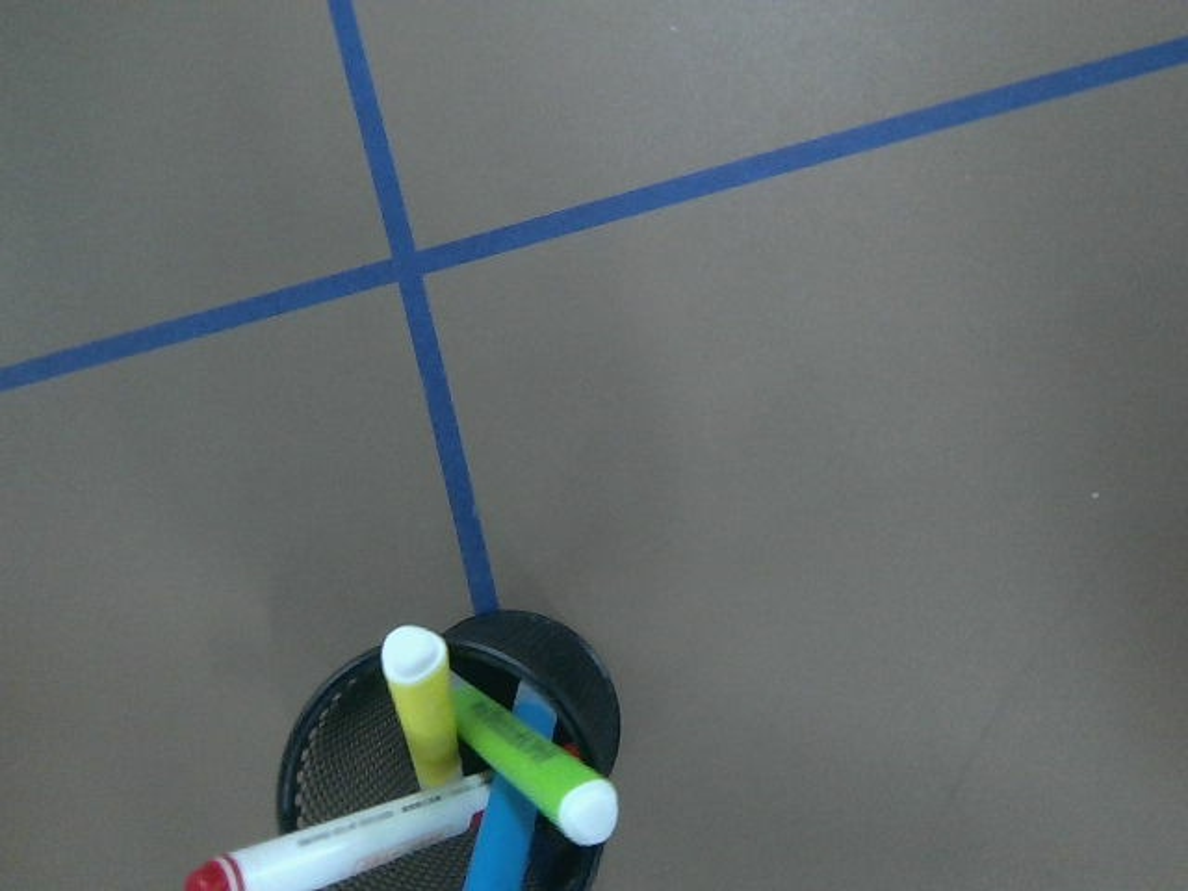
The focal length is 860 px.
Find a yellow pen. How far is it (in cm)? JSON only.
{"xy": [424, 708], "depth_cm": 21.9}
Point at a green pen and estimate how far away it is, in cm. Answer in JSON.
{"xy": [528, 754], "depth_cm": 22.1}
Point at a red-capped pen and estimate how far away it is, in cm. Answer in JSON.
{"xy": [344, 847], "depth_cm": 22.2}
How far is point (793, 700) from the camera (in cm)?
31.2
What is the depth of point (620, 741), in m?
0.317
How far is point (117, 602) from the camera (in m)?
0.342
